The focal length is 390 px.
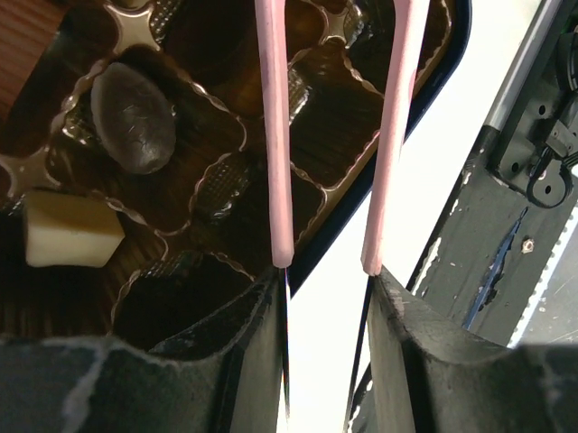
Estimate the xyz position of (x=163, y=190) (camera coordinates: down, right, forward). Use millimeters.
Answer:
(-10, -49, 161)

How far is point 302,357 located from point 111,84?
0.171 m

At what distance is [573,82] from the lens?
0.225 meters

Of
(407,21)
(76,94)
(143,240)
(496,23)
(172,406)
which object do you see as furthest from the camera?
(496,23)

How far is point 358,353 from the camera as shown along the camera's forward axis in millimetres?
244

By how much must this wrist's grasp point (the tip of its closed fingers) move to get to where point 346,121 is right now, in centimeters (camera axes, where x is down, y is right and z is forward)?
(-5.8, 0.9, 1.1)

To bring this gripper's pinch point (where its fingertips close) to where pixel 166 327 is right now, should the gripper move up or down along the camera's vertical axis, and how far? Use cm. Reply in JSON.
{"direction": "down", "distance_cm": 2.6}

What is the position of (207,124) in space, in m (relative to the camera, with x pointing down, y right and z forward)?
(-0.035, -0.030, 0.152)

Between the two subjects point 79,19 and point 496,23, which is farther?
point 496,23

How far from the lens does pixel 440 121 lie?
0.220 meters

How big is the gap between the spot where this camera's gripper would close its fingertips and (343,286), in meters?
0.083

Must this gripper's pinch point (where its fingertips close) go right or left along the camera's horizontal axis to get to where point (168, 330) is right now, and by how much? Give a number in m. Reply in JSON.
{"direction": "left", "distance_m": 0.063}

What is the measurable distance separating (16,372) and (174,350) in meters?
0.037

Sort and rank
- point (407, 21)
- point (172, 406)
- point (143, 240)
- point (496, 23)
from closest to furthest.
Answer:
point (172, 406) < point (407, 21) < point (143, 240) < point (496, 23)

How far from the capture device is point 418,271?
0.797 feet

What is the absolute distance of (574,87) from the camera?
22.6 centimetres

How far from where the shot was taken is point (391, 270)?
236 mm

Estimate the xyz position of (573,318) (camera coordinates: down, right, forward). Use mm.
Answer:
(89, 247, 311)

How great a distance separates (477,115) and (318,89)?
0.119m

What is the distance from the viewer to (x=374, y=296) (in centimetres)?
10.9

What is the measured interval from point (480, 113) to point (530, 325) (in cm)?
18.1

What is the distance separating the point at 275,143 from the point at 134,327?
0.092 meters

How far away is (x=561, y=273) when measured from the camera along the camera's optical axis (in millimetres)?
290

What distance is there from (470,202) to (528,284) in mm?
97

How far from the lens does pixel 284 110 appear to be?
108 mm

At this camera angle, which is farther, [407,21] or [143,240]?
[143,240]

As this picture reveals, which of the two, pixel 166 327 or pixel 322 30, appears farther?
pixel 166 327
